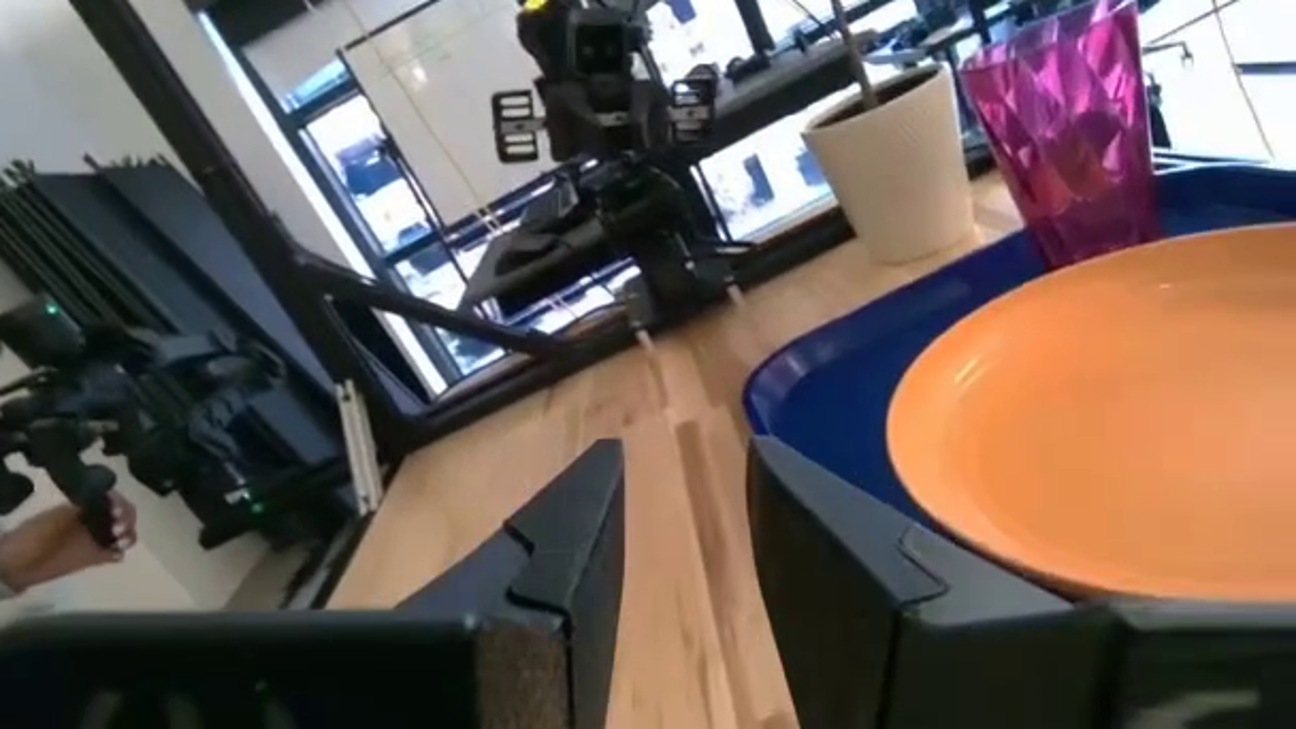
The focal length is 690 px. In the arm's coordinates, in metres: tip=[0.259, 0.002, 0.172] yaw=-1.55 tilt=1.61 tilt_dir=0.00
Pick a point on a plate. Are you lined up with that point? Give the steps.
Plate: at (1126, 431)
Where the gripper would land if it went straight down: below the image
Offset right in the image ≈ 0.162 m
Offset up in the image ≈ 0.190 m
Image right, in the arm's axes = (cos(yaw), sin(yaw)) = (cos(-1.55), sin(-1.55)) = (0.021, -1.000)
Image up, in the arm's axes = (-sin(yaw), cos(yaw)) = (1.000, 0.021)
Move = offset right * image right + offset up * image up = 0.162 * (0.021, -1.000) + 0.190 * (1.000, 0.021) = (0.193, -0.158) m
New position = tip + move = (0.259, 0.002) + (0.193, -0.158) = (0.452, -0.156) m
Distance to move = sqrt(0.193^2 + (-0.158)^2) = 0.249 m
Lined up (within 0.02 m)? 0.249 >= 0.02, so no
